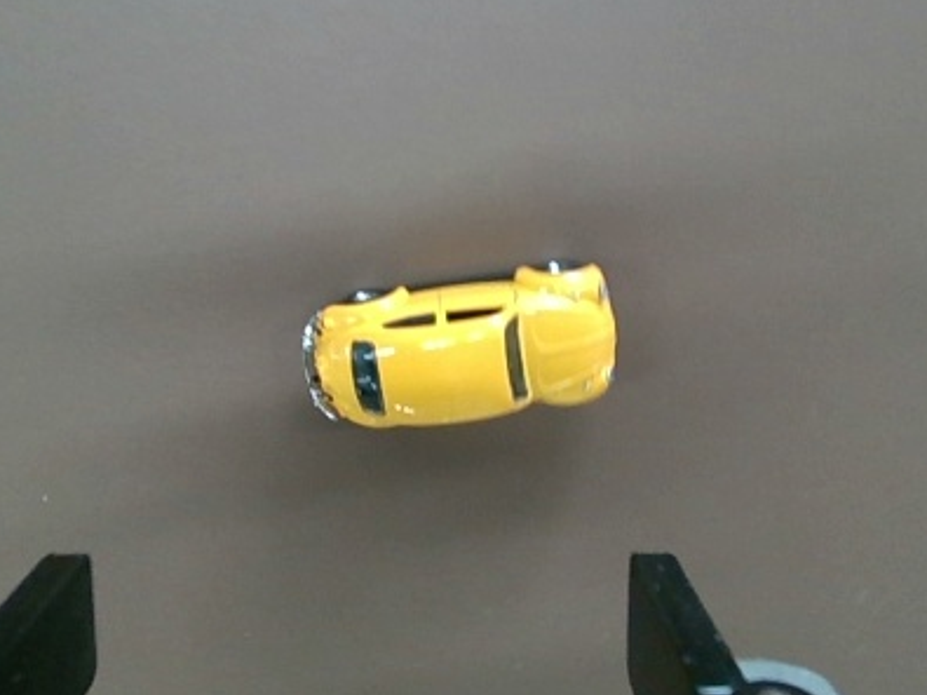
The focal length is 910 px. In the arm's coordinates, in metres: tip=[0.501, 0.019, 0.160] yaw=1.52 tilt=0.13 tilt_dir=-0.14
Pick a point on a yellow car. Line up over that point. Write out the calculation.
Yellow car: at (468, 351)
Going straight down, the gripper lands at: (393, 319)
Offset right in the picture ≈ 0.024 m
Offset up in the picture ≈ -0.009 m
Picture right, in the arm's axes = (cos(yaw), sin(yaw)) = (cos(1.52), sin(1.52)) = (0.051, 0.999)
Picture up, in the arm's axes = (-sin(yaw), cos(yaw)) = (-0.999, 0.051)
Move = offset right * picture right + offset up * picture up = 0.024 * (0.051, 0.999) + (-0.009) * (-0.999, 0.051) = (0.010, 0.024) m
New position = tip + move = (0.501, 0.019) + (0.010, 0.024) = (0.511, 0.043) m
Length of the move = sqrt(0.010^2 + 0.024^2) = 0.026 m
Lined up already (within 0.02 m)? 0.026 >= 0.02, so no
